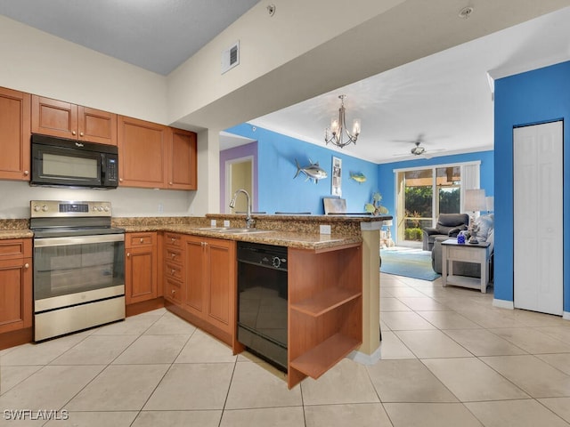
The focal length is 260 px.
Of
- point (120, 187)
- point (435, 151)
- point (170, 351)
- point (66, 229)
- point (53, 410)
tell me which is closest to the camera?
point (53, 410)

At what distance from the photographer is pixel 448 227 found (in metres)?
6.48

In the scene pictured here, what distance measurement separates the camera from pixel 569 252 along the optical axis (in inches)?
106

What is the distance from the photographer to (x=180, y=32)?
2.49 meters

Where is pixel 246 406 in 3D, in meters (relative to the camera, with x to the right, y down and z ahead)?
(-0.22, 1.09, 1.49)

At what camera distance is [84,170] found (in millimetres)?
2686

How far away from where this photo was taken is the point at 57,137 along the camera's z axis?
253 cm

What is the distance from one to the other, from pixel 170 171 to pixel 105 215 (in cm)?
87

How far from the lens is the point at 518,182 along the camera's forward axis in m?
2.93

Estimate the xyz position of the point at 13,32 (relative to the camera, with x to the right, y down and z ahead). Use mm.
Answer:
(-2386, -1595, 2330)

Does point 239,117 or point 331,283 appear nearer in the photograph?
point 331,283

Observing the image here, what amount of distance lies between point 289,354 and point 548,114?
3.51m

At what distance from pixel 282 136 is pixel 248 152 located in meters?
0.83

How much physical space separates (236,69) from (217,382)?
7.99 ft

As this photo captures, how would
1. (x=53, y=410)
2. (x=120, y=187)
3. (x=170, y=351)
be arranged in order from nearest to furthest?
1. (x=53, y=410)
2. (x=170, y=351)
3. (x=120, y=187)

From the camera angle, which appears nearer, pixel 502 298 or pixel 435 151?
pixel 502 298

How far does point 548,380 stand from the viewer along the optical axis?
67.0 inches

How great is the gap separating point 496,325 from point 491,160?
6.03m

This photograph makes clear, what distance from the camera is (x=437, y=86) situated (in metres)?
3.59

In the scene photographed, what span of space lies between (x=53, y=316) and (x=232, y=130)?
337 cm

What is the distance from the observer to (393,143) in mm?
6559

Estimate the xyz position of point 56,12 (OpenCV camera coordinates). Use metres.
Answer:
(-1.92, -1.69, 2.22)
